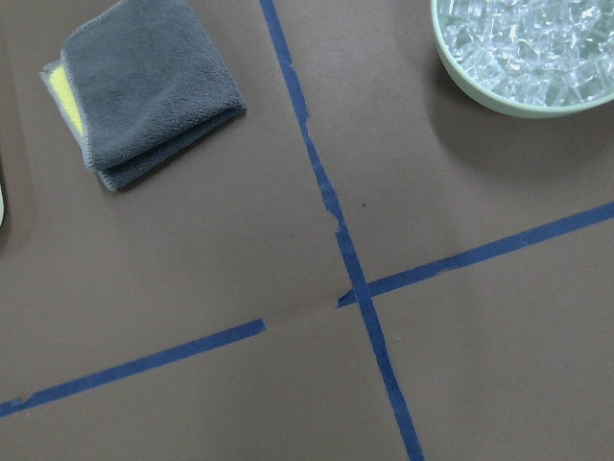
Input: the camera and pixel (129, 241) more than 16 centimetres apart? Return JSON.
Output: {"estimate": true}
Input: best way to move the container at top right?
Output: Keep it level, avoid spilling
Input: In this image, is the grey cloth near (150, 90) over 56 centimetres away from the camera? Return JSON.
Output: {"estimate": false}
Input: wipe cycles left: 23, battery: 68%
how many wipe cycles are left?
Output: There are 23 wipe cycles left.
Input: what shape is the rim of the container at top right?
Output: Round, partly out of frame
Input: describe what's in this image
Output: A folded dark grey cloth with a yellow layer showing and a pale green bowl of clear, ice-like pieces sit on a brownish-grey surface crossed by blue tape lines.
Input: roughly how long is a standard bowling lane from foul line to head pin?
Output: About 18 m (60 ft)
